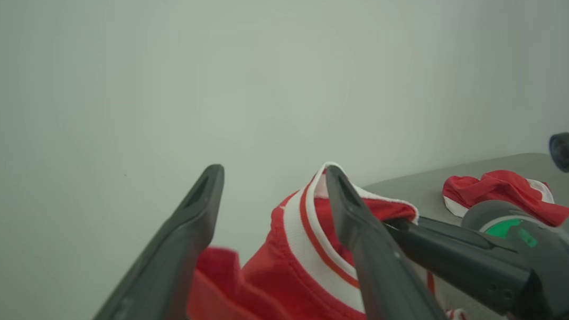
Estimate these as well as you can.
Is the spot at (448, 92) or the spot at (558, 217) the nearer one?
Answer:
The spot at (558, 217)
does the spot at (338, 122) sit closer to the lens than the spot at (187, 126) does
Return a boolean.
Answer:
False
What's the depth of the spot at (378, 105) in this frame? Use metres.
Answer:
Approx. 0.697 m
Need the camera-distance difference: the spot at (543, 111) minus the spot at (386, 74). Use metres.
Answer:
Approx. 0.390 m
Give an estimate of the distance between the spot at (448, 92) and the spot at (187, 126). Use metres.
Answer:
Approx. 0.751 m
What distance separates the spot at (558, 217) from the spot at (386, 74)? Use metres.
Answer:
Approx. 0.449 m
